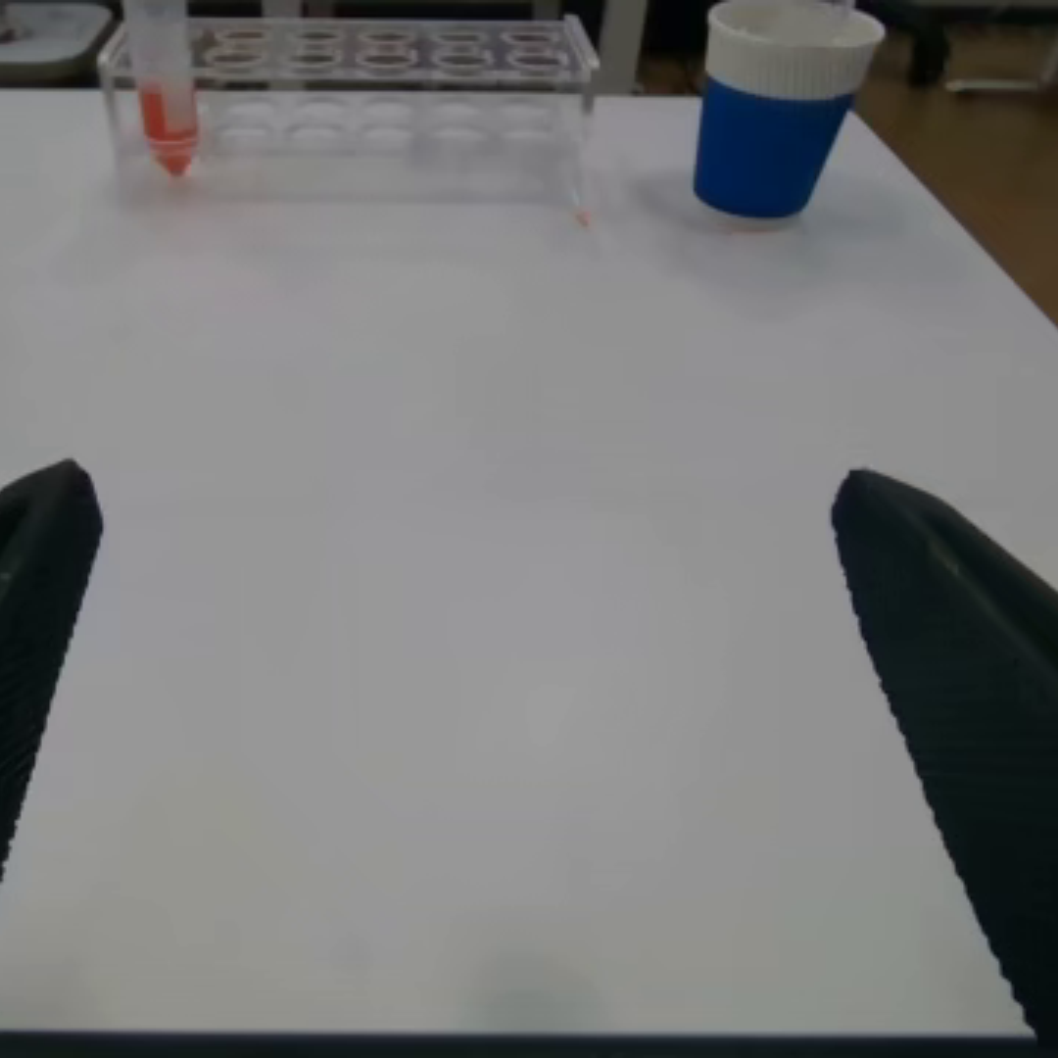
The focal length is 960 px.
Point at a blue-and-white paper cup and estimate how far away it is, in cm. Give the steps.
Pixel: (792, 45)
Edges: (704, 103), (845, 115)
Apparent size = sqrt((845 - 704)^2 + (115 - 103)^2) = 142 px
True size ≈ 6.4 cm
Distance = focal length * true size / apparent size = 960 * 6.4 / 142 = 43.3 cm
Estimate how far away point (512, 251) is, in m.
0.469
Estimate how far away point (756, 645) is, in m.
0.293
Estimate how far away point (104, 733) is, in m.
0.268
